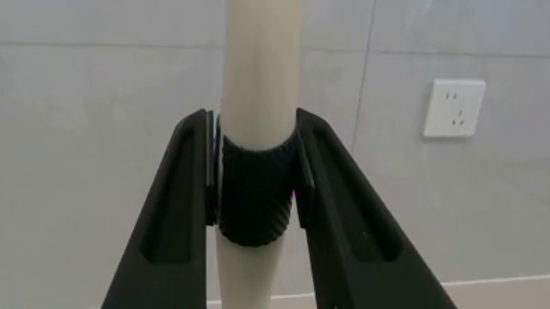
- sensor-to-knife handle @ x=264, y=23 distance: 94 mm
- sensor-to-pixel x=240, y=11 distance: 95 mm
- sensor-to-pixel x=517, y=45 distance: 727 mm
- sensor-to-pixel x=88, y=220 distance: 623 mm
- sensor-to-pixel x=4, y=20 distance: 504 mm
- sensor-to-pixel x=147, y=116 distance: 596 mm
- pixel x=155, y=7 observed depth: 551 mm
